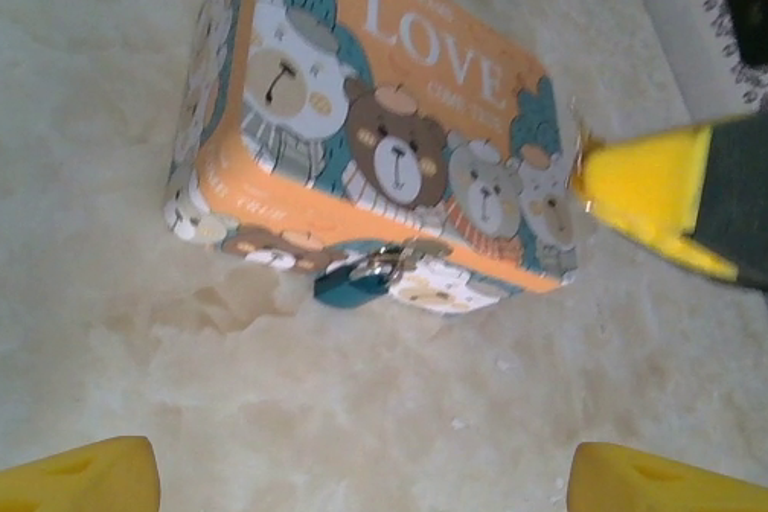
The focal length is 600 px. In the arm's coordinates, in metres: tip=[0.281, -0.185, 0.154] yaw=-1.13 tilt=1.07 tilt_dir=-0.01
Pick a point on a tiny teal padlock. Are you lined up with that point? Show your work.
Tiny teal padlock: pixel (346, 281)
Going straight down, the gripper lands at: (95, 504)
Gap right in the image ~ 0.078 m
Gap up in the image ~ 0.091 m
Image right, in the arm's axes = (cos(yaw), sin(yaw)) = (cos(-1.13), sin(-1.13)) = (0.427, -0.904)
Image up, in the arm's axes = (-sin(yaw), cos(yaw)) = (0.904, 0.427)
Move = gap right * image right + gap up * image up = 0.078 * (0.427, -0.904) + 0.091 * (0.904, 0.427) = (0.116, -0.032) m
Goal = tip + move = (0.281, -0.185) + (0.116, -0.032) = (0.397, -0.217) m
Length of the move = sqrt(0.116**2 + (-0.032)**2) = 0.120 m
Lined up (within 0.02 m)? 0.120 >= 0.02, so no
